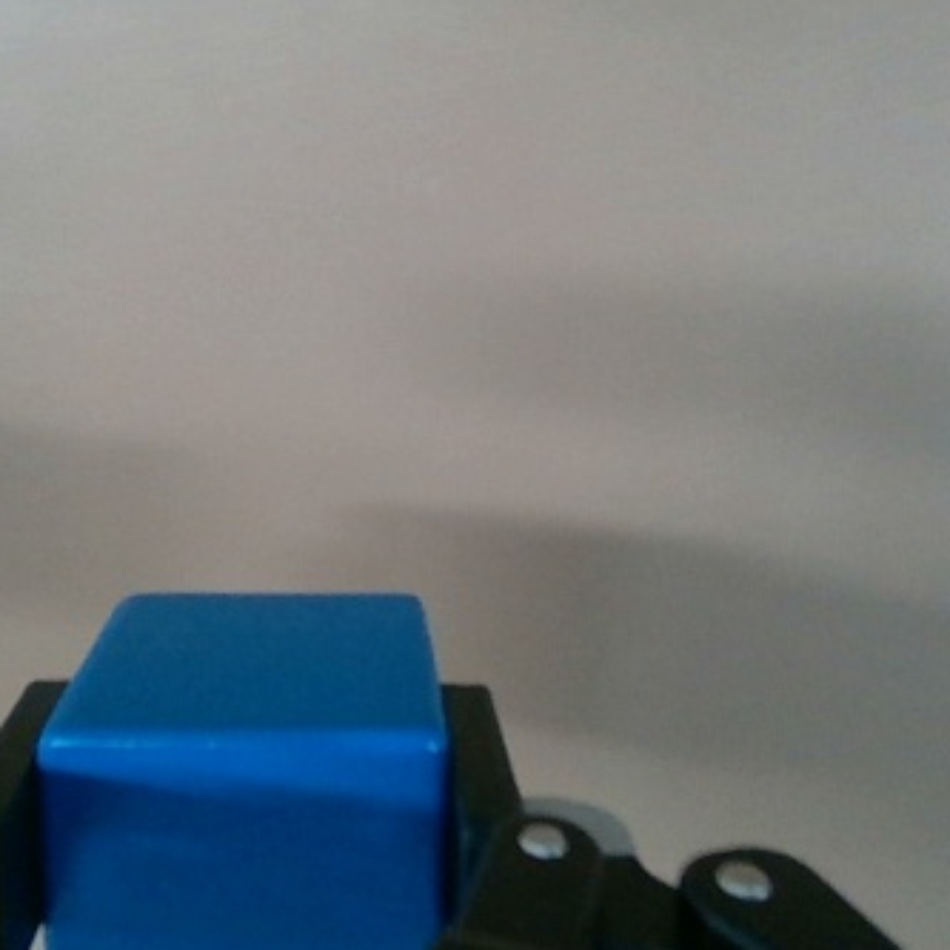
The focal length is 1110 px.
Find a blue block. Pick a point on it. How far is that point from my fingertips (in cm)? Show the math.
Where the fingertips would meet: at (265, 745), depth ≈ 16.4 cm
Blue block: at (243, 814), depth ≈ 12.5 cm
Ahead = object depth - fingertip depth = 12.5 - 16.4 = -3.9 cm
Right of the fingertips ≈ 0.0 cm
Down from the fingertips ≈ -0.6 cm
Total distance = sqrt(ahead^2 + right^2 + down^2) = sqrt((-3.9)^2 + 0.0^2 + (-0.6)^2) = 3.9 cm
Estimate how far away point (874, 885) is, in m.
0.30
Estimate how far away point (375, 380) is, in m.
0.29
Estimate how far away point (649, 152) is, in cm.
26.7
